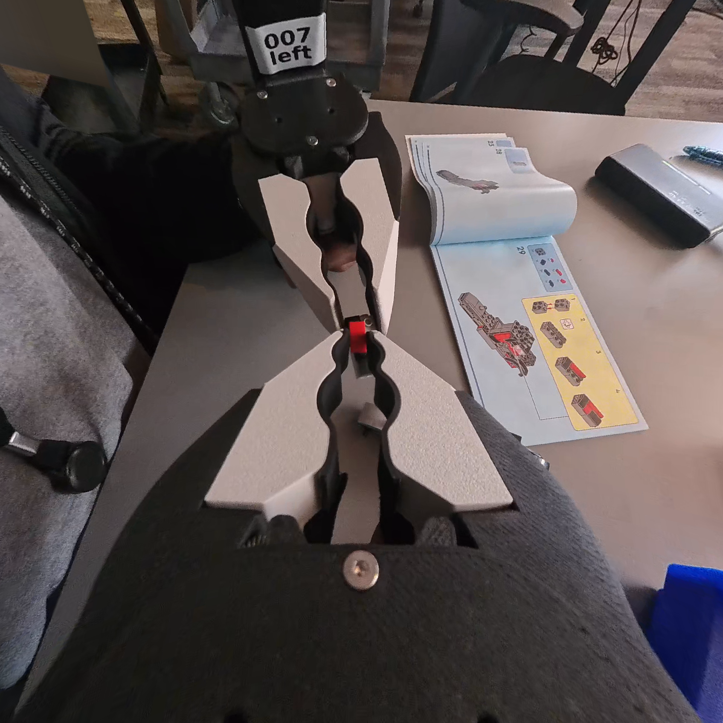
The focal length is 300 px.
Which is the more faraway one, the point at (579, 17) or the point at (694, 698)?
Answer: point at (579, 17)
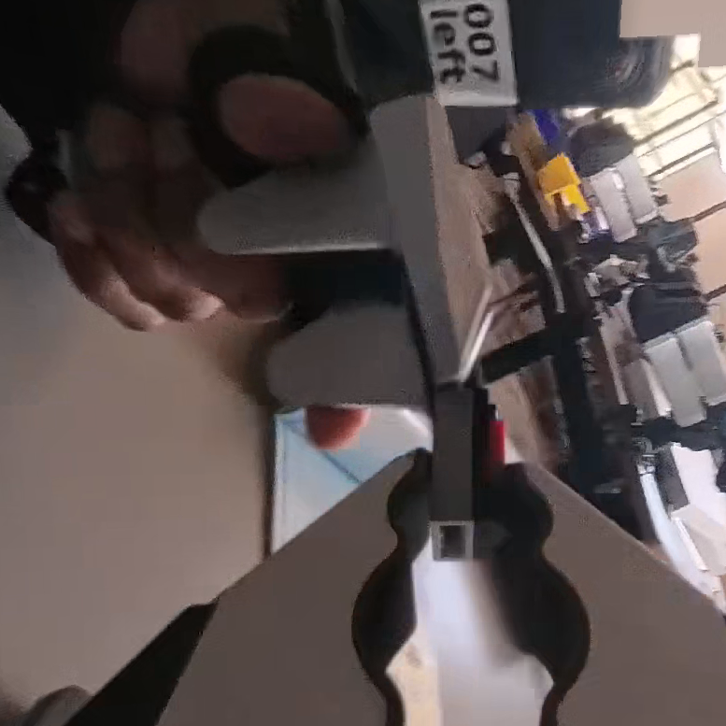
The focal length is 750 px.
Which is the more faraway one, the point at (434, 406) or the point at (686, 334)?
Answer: point at (686, 334)
